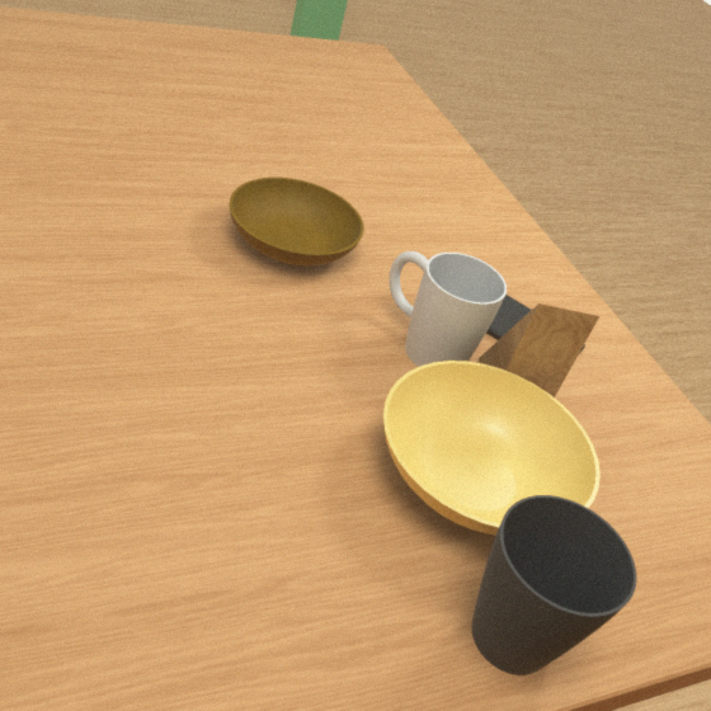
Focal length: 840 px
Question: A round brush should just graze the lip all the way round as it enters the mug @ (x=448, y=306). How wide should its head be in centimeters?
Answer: 6.7 cm.

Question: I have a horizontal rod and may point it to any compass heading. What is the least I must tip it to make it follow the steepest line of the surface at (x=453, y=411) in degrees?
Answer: 39 deg.

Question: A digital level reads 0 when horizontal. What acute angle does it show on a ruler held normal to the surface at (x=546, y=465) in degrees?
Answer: 50 deg.

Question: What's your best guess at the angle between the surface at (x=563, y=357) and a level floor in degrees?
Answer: 90 deg.

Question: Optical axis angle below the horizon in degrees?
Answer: 39 deg.

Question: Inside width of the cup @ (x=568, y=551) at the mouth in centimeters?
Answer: 8.1 cm.

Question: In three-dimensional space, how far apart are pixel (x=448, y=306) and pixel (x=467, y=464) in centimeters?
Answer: 12.9 cm.

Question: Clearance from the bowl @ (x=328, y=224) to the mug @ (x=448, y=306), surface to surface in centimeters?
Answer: 5.2 cm.

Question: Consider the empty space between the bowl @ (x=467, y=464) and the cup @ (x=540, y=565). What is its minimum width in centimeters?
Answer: 1.5 cm.

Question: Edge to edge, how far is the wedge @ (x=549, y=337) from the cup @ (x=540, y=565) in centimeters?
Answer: 17.6 cm.

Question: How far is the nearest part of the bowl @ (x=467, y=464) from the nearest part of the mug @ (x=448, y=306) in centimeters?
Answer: 2.7 cm.

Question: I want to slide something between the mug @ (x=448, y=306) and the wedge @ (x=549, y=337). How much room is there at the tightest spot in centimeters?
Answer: 1.1 cm.

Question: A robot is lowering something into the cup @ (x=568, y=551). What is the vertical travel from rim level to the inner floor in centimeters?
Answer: 8.9 cm.

